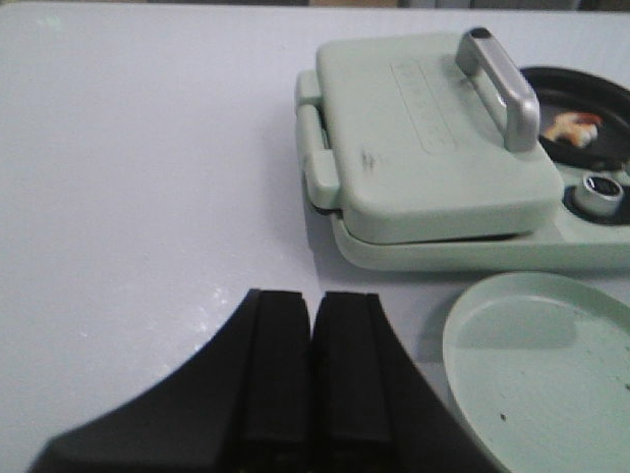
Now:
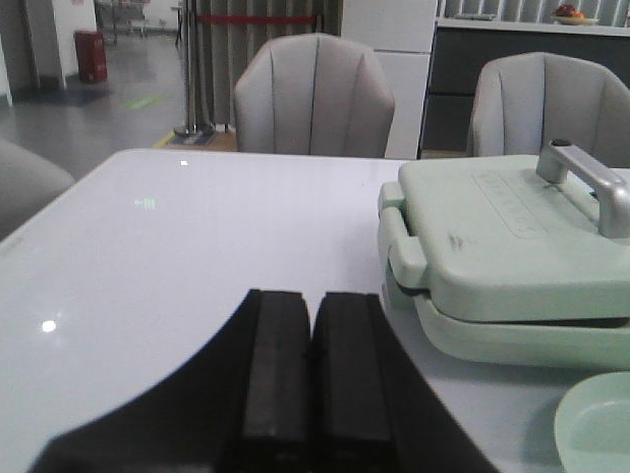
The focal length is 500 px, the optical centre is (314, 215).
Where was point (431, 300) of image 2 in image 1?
[343, 220]
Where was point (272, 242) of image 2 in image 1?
[186, 133]
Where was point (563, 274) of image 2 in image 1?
[464, 198]
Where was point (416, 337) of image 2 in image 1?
[332, 242]
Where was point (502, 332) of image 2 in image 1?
[406, 251]
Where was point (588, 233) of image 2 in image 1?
[494, 147]
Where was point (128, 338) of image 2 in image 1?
[41, 268]
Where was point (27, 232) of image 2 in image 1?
out of view
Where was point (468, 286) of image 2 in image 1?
[376, 215]
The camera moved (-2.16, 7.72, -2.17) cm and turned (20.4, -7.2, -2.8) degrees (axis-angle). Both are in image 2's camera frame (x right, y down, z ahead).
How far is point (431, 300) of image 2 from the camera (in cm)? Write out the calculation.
Same point in image 1: (343, 220)
Lens distortion: small
Without the rotation = (343, 220) rotated by (-20.4, 7.2, 2.8) degrees = (407, 412)
Parallax in y = 412 − 300 = 112 px
Pixels from centre = 412 − 215 = 197 px
Depth = (focal length × move down − pixels from centre × move ahead) ÷ parallax = (500 × 7.72 − 197 × (-2.17)) ÷ 112 = (3860 − (-427.49)) ÷ 112 = 4287.49 ÷ 112 = 38.3 cm
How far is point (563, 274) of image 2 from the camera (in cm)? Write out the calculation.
Same point in image 1: (464, 198)
Lens distortion: small
Without the rotation = (464, 198) rotated by (-20.4, 7.2, 2.8) degrees = (543, 396)
Parallax in y = 396 − 274 = 122 px
Pixels from centre = 396 − 215 = 181 px
Depth = (focal length × move down − pixels from centre × move ahead) ÷ parallax = (500 × 7.72 − 181 × (-2.17)) ÷ 122 = (3860 − (-392.77)) ÷ 122 = 4252.77 ÷ 122 = 34.9 cm
